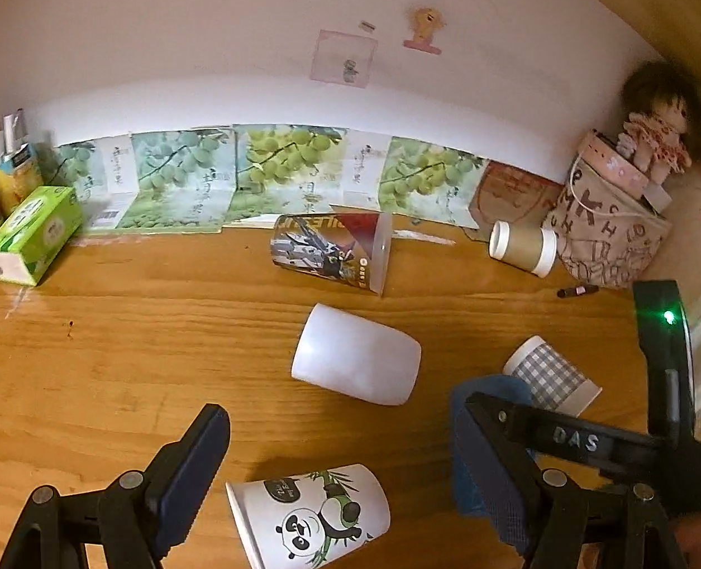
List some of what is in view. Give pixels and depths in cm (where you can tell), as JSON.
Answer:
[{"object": "brown paper cup", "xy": [522, 249], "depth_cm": 41.4}, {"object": "wooden table", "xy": [87, 345], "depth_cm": 24.9}, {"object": "printed clear cup", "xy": [332, 251]}, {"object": "frosted white cup", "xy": [354, 354], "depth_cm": 23.7}, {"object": "panda paper cup", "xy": [307, 521], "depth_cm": 14.3}, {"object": "green box", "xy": [33, 234]}]

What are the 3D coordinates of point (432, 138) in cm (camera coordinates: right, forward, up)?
(11.4, 44.3, 20.6)

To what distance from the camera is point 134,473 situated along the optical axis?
66 millimetres

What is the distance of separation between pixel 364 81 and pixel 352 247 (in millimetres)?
237

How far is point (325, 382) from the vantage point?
237mm

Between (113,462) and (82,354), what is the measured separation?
0.114 metres

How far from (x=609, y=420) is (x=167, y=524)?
16.76 inches

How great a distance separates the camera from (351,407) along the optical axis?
262 mm

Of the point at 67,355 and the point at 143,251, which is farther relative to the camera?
the point at 143,251

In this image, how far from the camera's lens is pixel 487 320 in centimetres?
36.3

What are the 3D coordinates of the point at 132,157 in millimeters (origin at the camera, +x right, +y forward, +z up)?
(-309, 397, 192)

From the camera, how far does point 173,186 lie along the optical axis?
0.443 m

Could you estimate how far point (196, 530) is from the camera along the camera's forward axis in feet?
0.554

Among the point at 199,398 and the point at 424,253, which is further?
the point at 424,253

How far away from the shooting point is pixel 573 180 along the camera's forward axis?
17.87 inches

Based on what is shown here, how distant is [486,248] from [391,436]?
12.76 inches

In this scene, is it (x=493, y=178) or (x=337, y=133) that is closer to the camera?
(x=337, y=133)

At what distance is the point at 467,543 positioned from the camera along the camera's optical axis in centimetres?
19.1
